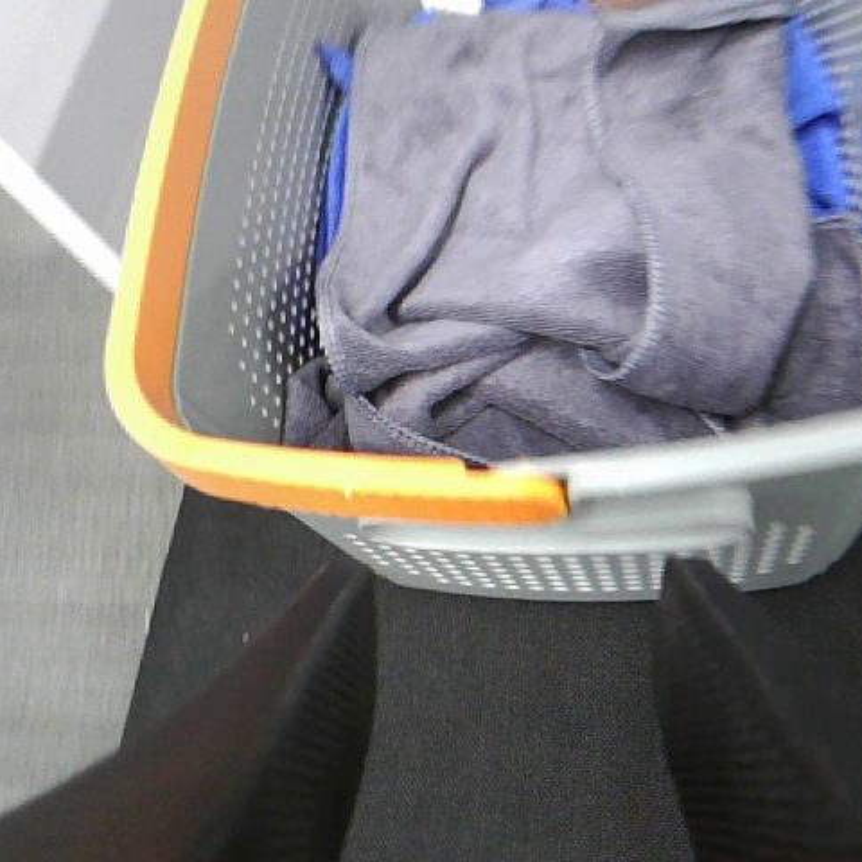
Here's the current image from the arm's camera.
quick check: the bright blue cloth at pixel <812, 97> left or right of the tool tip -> right
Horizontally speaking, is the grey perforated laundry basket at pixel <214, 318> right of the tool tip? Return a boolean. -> false
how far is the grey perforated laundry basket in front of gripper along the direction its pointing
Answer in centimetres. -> 21.1
